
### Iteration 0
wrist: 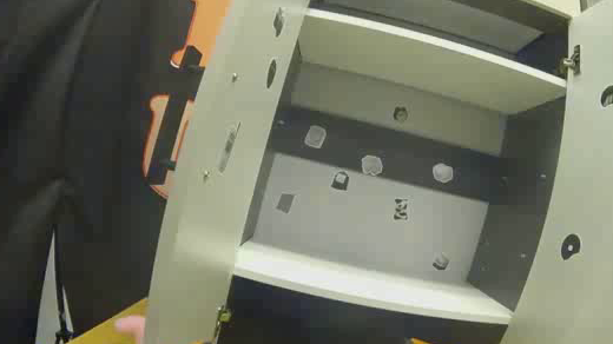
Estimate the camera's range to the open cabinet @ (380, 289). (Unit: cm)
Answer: 58.4
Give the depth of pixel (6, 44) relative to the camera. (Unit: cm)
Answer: 64.0

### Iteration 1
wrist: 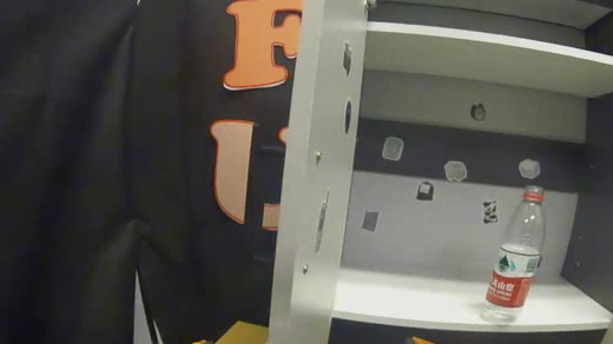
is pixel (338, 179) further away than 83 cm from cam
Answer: No
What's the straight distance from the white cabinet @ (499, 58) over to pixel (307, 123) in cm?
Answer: 44.1
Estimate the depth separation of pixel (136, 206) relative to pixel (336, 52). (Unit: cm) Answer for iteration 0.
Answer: 29.6
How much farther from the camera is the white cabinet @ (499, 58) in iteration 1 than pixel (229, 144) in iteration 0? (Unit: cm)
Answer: 15.3
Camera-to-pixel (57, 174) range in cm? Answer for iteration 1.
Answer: 75.3
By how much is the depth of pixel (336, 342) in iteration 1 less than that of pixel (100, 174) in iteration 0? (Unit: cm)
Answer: 35.7
